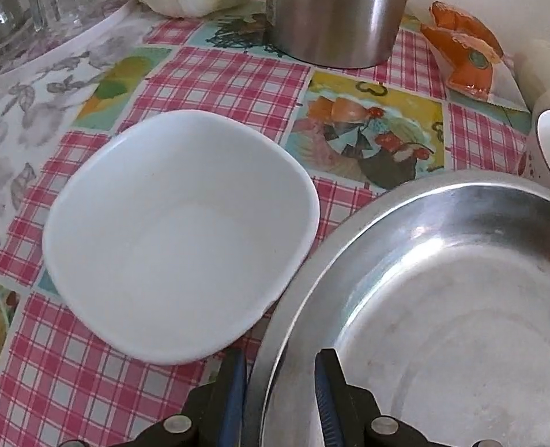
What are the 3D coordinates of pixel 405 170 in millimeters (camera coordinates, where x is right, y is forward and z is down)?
(90, 234, -38)

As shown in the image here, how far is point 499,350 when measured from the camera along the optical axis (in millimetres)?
141

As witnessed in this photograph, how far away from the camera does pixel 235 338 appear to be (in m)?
0.12

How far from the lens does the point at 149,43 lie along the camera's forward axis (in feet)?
1.00

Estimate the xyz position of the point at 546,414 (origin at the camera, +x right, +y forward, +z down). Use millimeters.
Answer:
(143, 124, 95)

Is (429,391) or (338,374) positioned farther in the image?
(429,391)

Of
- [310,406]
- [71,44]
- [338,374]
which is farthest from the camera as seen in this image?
[71,44]

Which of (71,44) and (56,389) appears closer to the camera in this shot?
(56,389)

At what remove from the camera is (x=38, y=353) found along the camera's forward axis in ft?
0.54

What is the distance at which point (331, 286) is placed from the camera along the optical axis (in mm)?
133

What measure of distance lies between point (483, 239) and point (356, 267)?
79 millimetres

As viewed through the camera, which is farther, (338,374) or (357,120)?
(357,120)

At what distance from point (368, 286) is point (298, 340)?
0.146ft

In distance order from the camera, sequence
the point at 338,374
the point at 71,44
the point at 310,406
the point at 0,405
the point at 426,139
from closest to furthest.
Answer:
the point at 338,374
the point at 310,406
the point at 0,405
the point at 426,139
the point at 71,44

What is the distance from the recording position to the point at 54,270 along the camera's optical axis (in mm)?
124

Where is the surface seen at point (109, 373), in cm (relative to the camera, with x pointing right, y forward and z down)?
(-8.9, 16.3, 7.8)

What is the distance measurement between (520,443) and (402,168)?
18.9 cm

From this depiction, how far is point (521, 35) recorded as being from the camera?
1.138ft

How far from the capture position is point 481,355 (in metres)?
0.14

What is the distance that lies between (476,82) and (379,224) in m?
0.22

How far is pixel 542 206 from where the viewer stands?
0.479 feet

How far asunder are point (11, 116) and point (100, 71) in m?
0.10

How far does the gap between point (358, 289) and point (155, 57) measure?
27.7cm
